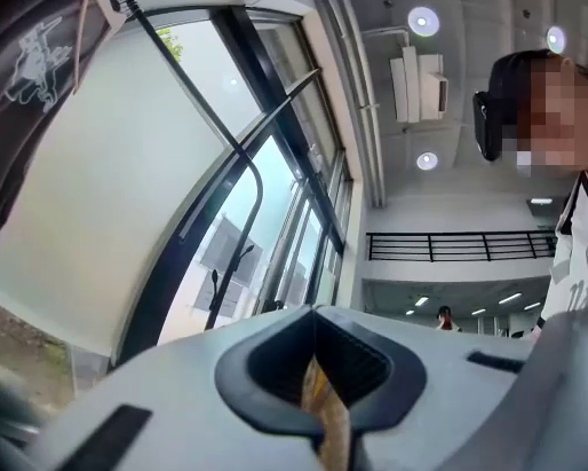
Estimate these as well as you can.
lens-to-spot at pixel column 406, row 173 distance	4.78m
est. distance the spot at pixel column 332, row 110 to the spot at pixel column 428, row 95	2.09m
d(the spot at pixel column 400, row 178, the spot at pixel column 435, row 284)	3.49m
